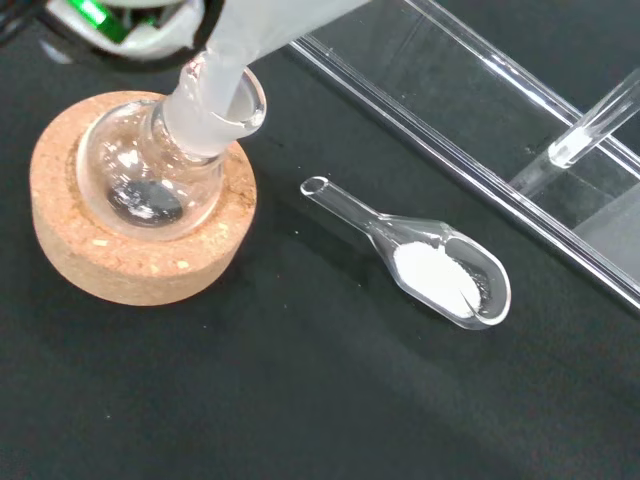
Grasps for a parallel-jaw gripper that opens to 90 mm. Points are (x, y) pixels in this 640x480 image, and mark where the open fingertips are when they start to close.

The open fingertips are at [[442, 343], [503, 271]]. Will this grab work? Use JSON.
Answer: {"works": true}

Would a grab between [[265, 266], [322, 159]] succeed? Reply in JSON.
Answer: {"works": false, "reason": "off_balance"}

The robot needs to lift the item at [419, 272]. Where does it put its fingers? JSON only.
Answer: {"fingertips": [[437, 350], [466, 232]]}

